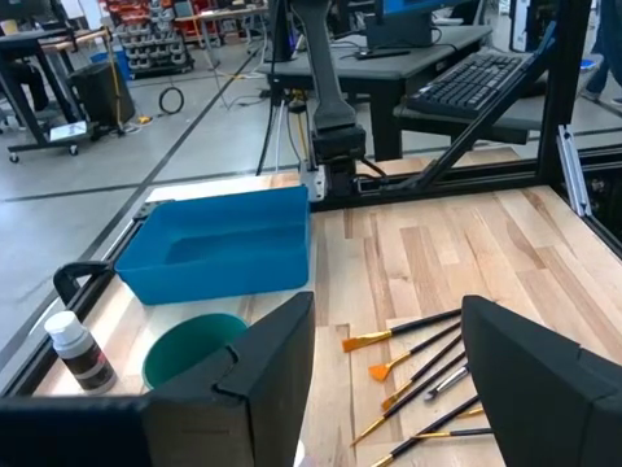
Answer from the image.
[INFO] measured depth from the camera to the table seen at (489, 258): 55.5 cm
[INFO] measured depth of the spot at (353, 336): 48.3 cm
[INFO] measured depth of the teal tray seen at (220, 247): 69.4 cm
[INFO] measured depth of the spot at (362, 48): 114.2 cm
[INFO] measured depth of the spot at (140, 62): 543.9 cm
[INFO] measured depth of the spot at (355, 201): 72.9 cm
